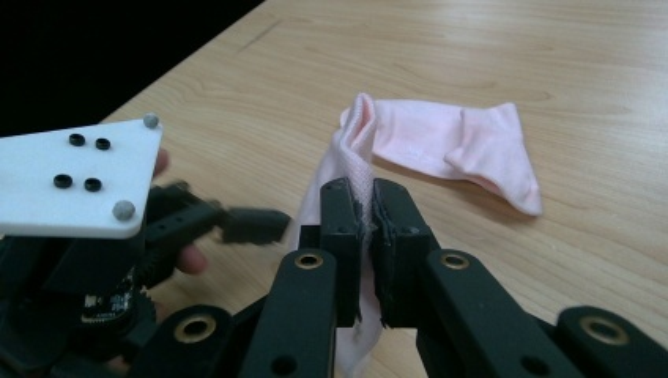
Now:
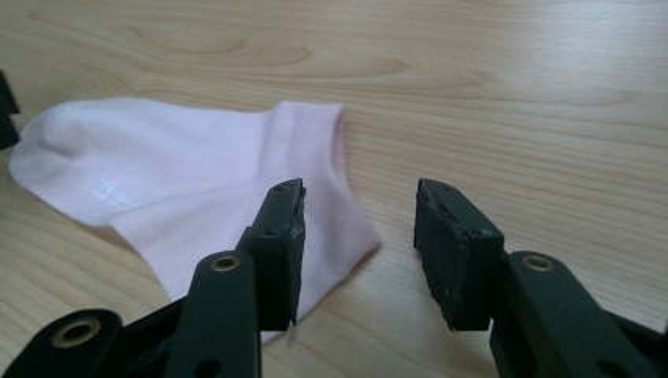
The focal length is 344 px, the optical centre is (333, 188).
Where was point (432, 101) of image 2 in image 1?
[657, 134]
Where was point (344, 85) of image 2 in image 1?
[584, 118]
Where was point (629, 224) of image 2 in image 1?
out of view
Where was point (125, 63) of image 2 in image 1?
[400, 86]
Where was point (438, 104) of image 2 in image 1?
[663, 136]
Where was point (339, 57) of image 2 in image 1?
[575, 101]
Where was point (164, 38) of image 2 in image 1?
[426, 74]
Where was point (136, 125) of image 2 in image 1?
[432, 123]
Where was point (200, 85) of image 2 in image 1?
[468, 106]
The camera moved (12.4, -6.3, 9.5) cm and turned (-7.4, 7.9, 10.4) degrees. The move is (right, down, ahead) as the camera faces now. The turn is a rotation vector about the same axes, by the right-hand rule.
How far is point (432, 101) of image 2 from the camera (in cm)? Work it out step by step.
In image 1: (657, 134)
Lens distortion: small
Corrected for the turn = (657, 134) rotated by (7.4, -7.9, -10.4) degrees = (570, 46)
Shift in x = 570 - 432 = 138 px
Pixels from centre = 570 - 333 = 237 px
Depth = (focal length × move right - pixels from centre × move ahead) / shift = (344 × 12.4 - 237 × 9.5) / 138 = (4265.6 - 2251.5) / 138 = 2014.1 / 138 = 14.6 cm
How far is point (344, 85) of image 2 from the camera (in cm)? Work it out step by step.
In image 1: (584, 118)
Lens distortion: small
Corrected for the turn = (584, 118) rotated by (7.4, -7.9, -10.4) degrees = (507, 39)
Shift in x = 507 - 344 = 163 px
Pixels from centre = 507 - 333 = 174 px
Depth = (focal length × move right - pixels from centre × move ahead) / shift = (344 × 12.4 - 174 × 9.5) / 163 = (4265.6 - 1653) / 163 = 2612.6 / 163 = 16.0 cm
